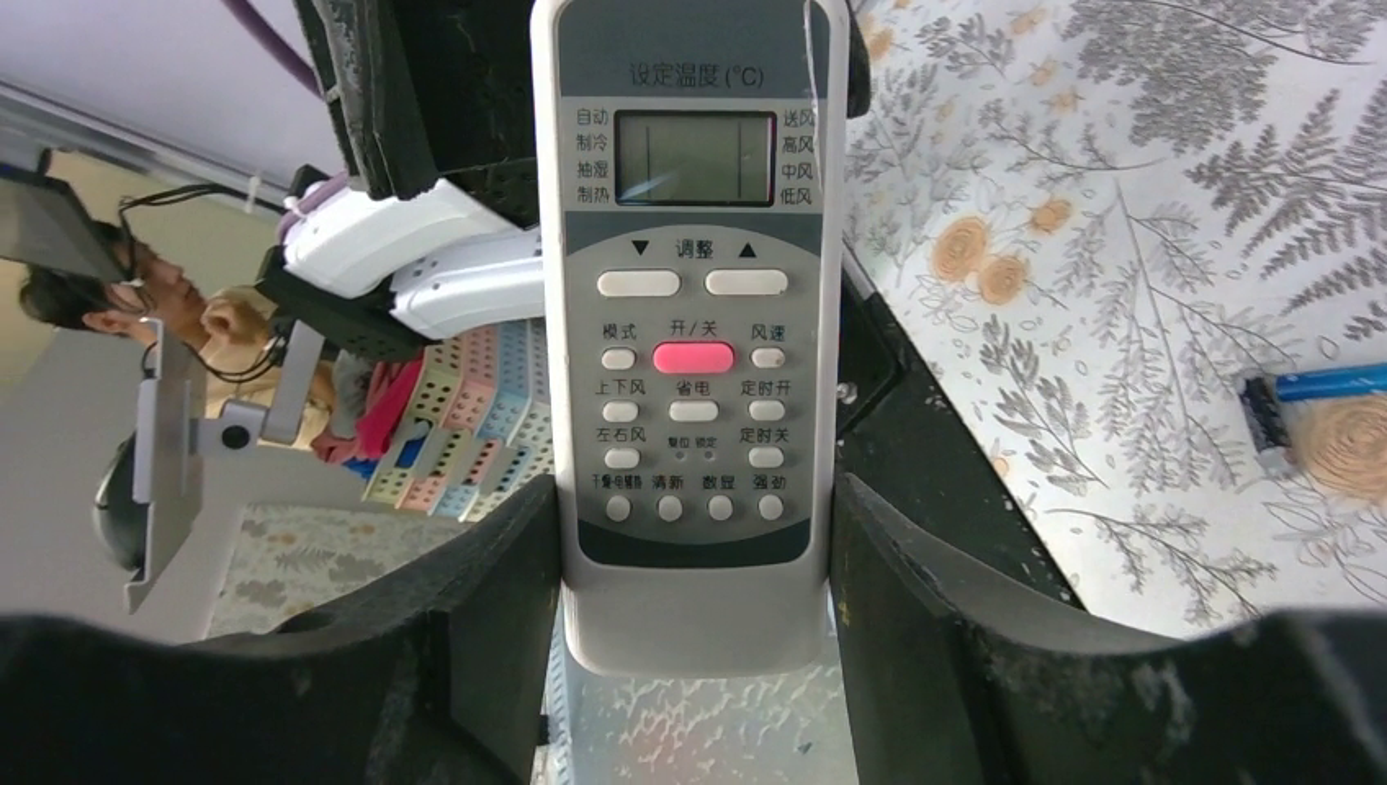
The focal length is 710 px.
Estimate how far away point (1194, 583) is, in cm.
26.4
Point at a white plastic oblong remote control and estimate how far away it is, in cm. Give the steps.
Position in the image: (691, 89)
Edges: (548, 338), (836, 338)
Apparent size = 836 - 548 = 288 px
Real size ~ 5.2 cm
Depth = focal length * real size / apparent size = 710 * 5.2 / 288 = 12.8 cm
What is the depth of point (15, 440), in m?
1.85
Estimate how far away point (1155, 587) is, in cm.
27.5
